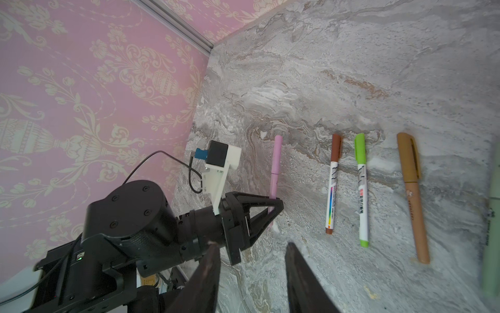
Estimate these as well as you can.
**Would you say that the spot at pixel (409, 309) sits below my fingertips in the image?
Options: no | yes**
yes

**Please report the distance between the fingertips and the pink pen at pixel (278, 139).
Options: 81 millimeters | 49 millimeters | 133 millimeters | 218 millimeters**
218 millimeters

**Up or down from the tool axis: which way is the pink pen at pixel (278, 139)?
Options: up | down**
down

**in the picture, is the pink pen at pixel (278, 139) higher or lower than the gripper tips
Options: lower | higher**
higher

